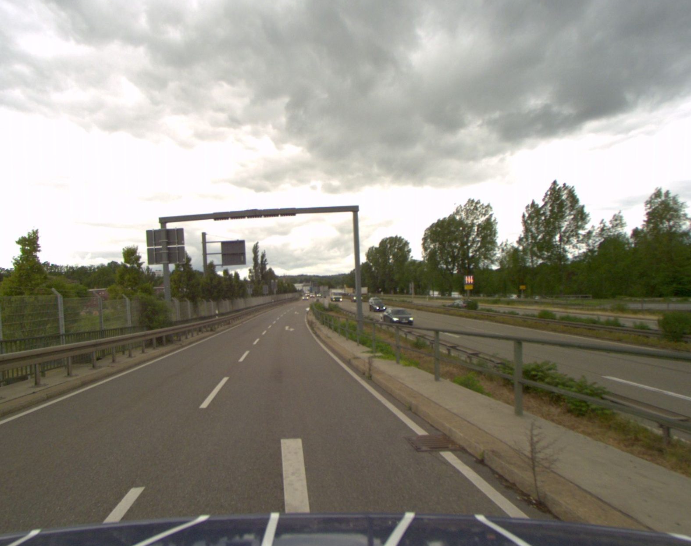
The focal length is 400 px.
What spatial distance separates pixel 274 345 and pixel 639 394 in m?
13.0

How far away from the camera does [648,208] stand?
63447 millimetres

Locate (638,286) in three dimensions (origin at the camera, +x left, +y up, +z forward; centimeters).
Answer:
(-4229, -250, 6878)

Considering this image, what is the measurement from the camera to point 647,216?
58882 mm

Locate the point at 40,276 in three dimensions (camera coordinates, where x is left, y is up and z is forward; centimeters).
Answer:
(918, -3, 1055)

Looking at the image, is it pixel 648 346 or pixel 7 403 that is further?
pixel 648 346

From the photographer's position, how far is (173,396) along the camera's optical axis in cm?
749

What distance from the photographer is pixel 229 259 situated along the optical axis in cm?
3859

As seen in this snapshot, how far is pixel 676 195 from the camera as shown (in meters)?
57.6

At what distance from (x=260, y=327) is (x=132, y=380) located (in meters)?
21.1

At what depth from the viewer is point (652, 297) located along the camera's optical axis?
5904 cm

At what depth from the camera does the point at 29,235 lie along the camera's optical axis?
10653mm

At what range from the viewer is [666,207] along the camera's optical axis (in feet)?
188

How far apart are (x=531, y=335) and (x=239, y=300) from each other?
96.7 ft

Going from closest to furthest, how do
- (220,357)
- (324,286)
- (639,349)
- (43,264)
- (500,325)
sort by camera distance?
(43,264), (220,357), (639,349), (500,325), (324,286)

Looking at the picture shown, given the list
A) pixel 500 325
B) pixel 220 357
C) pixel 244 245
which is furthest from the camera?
pixel 244 245

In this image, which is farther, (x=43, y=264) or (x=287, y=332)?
(x=287, y=332)

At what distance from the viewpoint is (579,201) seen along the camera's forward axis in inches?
2827

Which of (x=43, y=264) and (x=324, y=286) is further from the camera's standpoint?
(x=324, y=286)

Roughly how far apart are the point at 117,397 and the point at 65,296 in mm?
5896

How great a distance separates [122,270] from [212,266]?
16241 millimetres

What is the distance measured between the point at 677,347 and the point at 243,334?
73.0 ft

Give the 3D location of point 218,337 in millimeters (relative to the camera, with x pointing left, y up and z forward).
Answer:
(7775, -3824, 22520)
